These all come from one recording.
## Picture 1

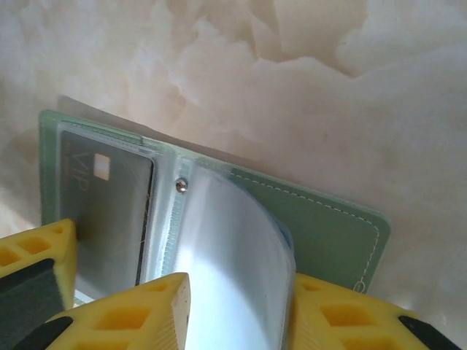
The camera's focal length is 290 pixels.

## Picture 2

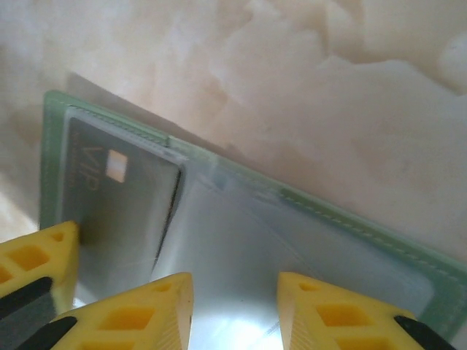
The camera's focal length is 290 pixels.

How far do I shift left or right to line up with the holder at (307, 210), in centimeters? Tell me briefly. 2.2 centimetres to the right, more or less.
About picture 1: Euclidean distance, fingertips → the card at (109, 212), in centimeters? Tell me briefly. roughly 7.3 centimetres
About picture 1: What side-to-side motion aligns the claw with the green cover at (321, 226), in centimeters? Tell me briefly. Probably 3.1 centimetres to the right.
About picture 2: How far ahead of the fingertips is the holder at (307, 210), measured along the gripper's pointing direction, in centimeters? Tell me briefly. 0.7 centimetres forward.
